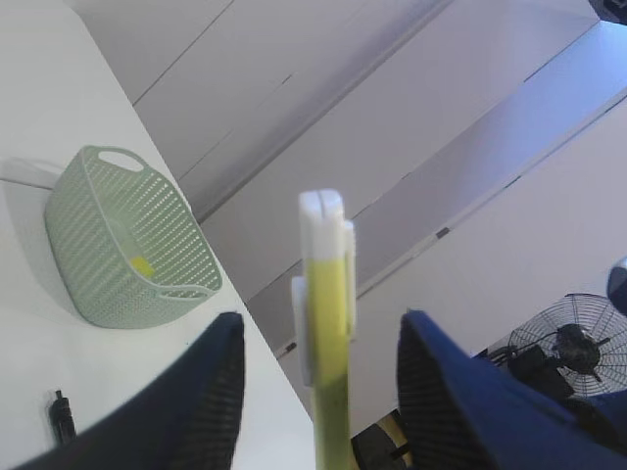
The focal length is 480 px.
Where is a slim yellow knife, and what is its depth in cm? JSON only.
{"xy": [323, 294], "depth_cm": 10.3}
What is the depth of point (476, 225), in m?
1.614
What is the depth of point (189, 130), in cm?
160.4
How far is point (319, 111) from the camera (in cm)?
197.9
